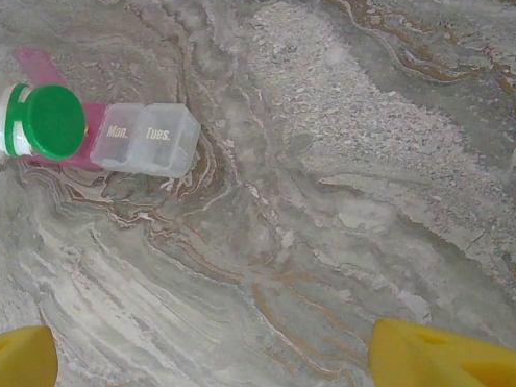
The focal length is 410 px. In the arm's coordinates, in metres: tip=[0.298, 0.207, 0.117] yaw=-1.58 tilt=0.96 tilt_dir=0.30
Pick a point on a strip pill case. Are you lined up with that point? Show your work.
Strip pill case: pixel (146, 138)
Where the gripper would land, going straight down: (304, 361)
Error right in the image ≈ -0.068 m
Error up in the image ≈ 0.115 m
Image right, in the arm's axes = (cos(yaw), sin(yaw)) = (cos(-1.58), sin(-1.58)) = (-0.009, -1.000)
Image up, in the arm's axes = (-sin(yaw), cos(yaw)) = (1.000, -0.009)
Move = error right · image right + error up · image up = -0.068 · (-0.009, -1.000) + 0.115 · (1.000, -0.009) = (0.116, 0.067) m
Target = tip + move = (0.298, 0.207) + (0.116, 0.067) = (0.414, 0.274) m
Distance to move = √(0.116² + 0.067²) = 0.134 m
Lined up (within 0.02 m)? 0.134 ≥ 0.02, so no
